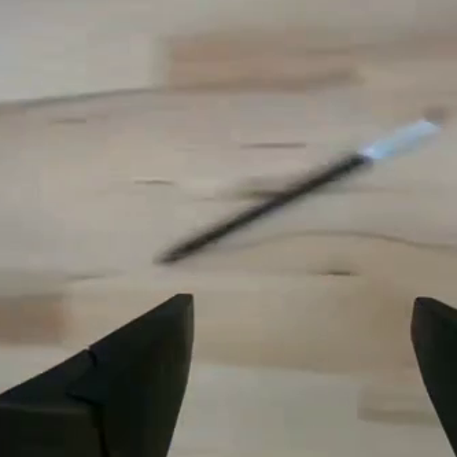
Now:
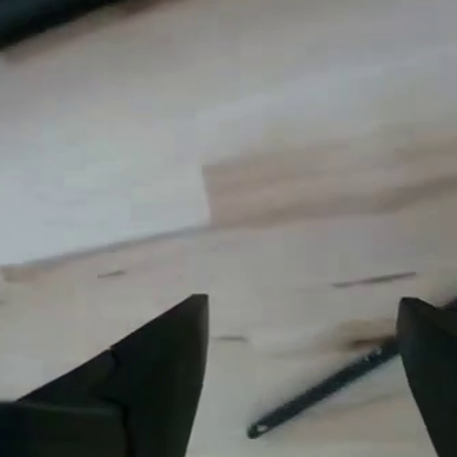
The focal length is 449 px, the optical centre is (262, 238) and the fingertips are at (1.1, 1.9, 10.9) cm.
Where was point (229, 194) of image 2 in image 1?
[178, 64]
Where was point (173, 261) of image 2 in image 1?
[124, 115]
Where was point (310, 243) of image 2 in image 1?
[232, 111]
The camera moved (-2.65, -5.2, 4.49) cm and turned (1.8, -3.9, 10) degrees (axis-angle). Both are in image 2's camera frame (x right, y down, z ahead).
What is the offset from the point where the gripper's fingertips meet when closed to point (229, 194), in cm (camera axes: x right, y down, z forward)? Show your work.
Same point in image 1: (178, 64)
Lens distortion: small
Corrected for the turn = (178, 64) rotated by (-1.8, 3.9, -10) degrees = (183, 96)
Disparity in y = 96 − 194 = -98 px
Pixels from centre = 96 − 238 = -142 px
Depth = (focal length × move down − pixels from centre × move ahead) / disparity = (449 × (-5.2) − (-142) × 4.49) / (-98) = (-2334.8 − (-637.58)) / (-98) = -1697.22 / (-98) = 17.3 cm
Right of the camera = (x − centre x) × depth / focal length = (229 − 262) × 17.3 / 449 = -1.3 cm
Down from the camera = (y − centre y) × depth / focal length = (194 − 238) × 17.3 / 449 = -1.7 cm
Offset = (right, down, depth) − fingertips = (-1.3, -1.7, 17.3) − (1.1, 1.9, 10.9) = (-2.4, -3.6, 6.4) cm
Would closing now pinch that exact spot? no
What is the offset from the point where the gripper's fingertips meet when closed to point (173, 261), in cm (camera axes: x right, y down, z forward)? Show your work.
Same point in image 1: (124, 115)
Lens distortion: small
Corrected for the turn = (124, 115) rotated by (-1.8, 3.9, -10) degrees = (140, 155)
Disparity in y = 155 − 261 = -106 px
Pixels from centre = 155 − 238 = -83 px
Depth = (focal length × move down − pixels from centre × move ahead) / disparity = (449 × (-5.2) − (-83) × 4.49) / (-106) = (-2334.8 − (-372.67)) / (-106) = -1962.13 / (-106) = 18.5 cm
Right of the camera = (x − centre x) × depth / focal length = (173 − 262) × 18.5 / 449 = -3.7 cm
Down from the camera = (y − centre y) × depth / focal length = (261 − 238) × 18.5 / 449 = 0.9 cm
Offset = (right, down, depth) − fingertips = (-3.7, 0.9, 18.5) − (1.1, 1.9, 10.9) = (-4.8, -1.0, 7.6) cm
Would closing now pinch that exact spot? no
